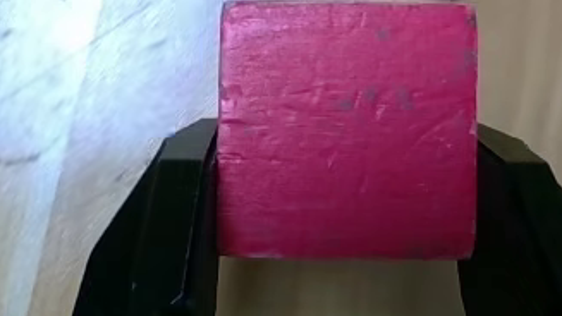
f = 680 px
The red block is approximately 0.041 meters in width.
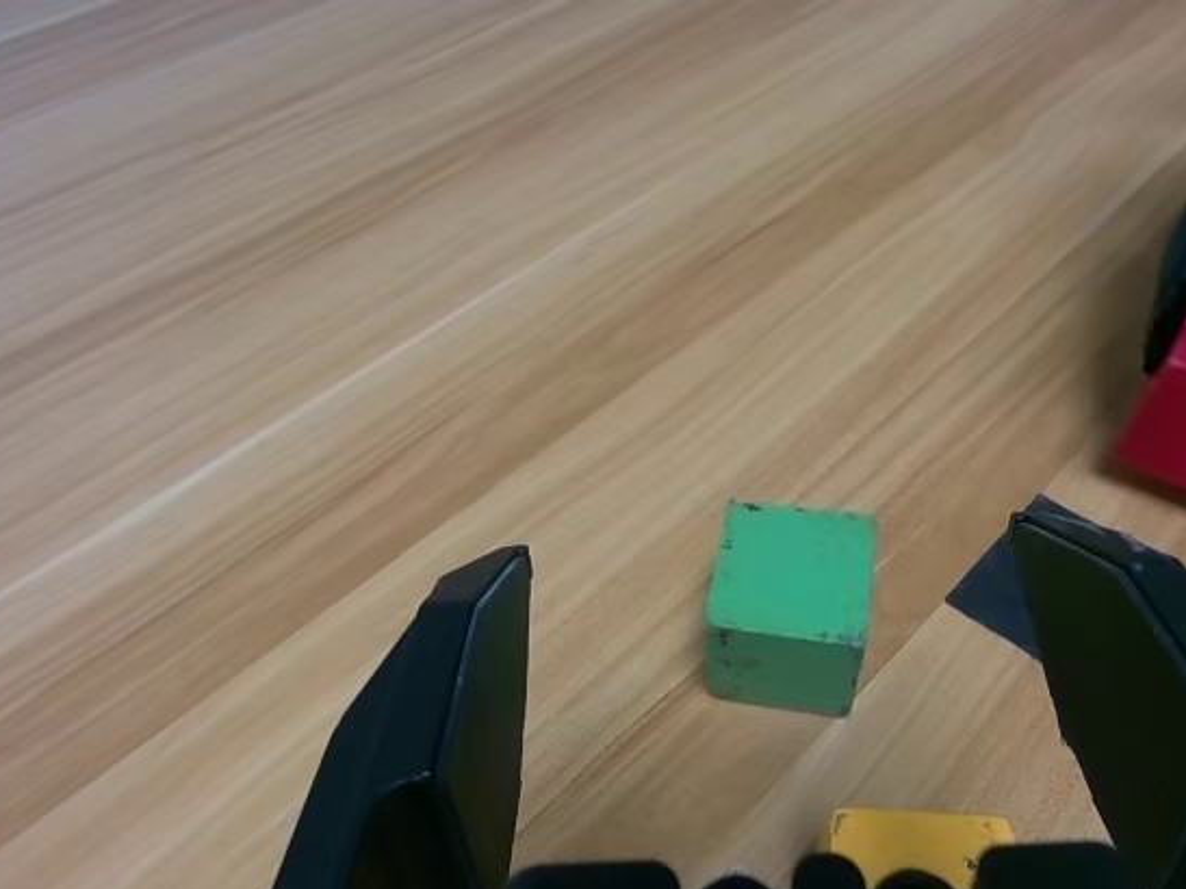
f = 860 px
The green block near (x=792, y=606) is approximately 0.041 meters in width.
